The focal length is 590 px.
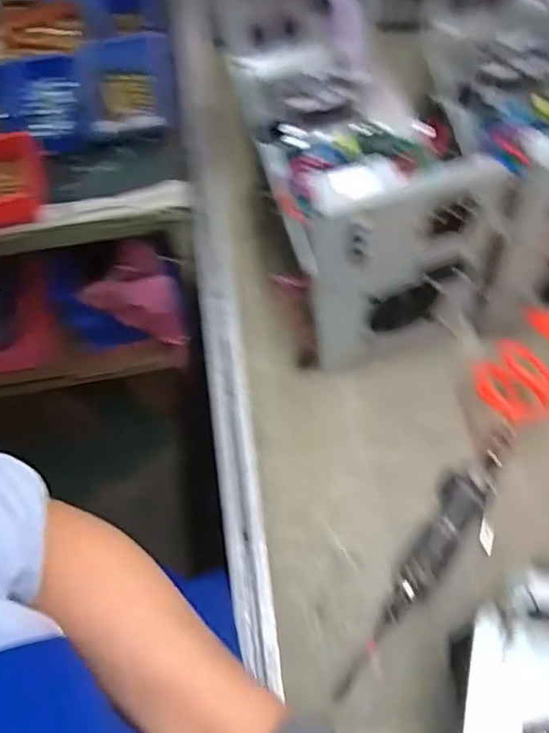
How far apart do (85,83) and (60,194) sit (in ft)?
0.69

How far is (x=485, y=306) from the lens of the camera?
65.9 cm

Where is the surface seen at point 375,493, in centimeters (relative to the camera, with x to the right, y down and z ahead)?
(11.5, 14.3, 66.6)

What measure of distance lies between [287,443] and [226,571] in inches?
6.20

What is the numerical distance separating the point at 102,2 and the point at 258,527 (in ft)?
3.02

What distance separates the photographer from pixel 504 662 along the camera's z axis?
1.374ft

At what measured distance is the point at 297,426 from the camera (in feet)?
2.34

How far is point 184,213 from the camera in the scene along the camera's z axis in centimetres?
86.2

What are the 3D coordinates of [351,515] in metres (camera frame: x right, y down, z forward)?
(0.086, 0.166, 0.661)

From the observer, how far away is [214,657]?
32.6cm

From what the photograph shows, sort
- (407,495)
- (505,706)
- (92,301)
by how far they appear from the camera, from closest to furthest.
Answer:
(505,706) < (407,495) < (92,301)

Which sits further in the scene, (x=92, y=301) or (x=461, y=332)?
(x=92, y=301)

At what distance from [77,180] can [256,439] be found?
0.50 m

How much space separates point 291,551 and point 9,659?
1.384 feet

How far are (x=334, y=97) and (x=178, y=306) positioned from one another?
0.45 meters

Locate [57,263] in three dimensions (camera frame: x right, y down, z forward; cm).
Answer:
(-42.1, -20.1, 119.4)

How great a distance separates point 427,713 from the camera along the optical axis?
54.4 centimetres

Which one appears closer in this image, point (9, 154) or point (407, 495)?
point (407, 495)

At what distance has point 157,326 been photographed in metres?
1.07

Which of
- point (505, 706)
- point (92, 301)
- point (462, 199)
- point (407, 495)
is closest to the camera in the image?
point (505, 706)

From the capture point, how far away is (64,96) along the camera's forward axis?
0.97 m

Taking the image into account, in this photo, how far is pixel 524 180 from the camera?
1.691 feet

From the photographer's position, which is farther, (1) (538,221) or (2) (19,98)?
(2) (19,98)
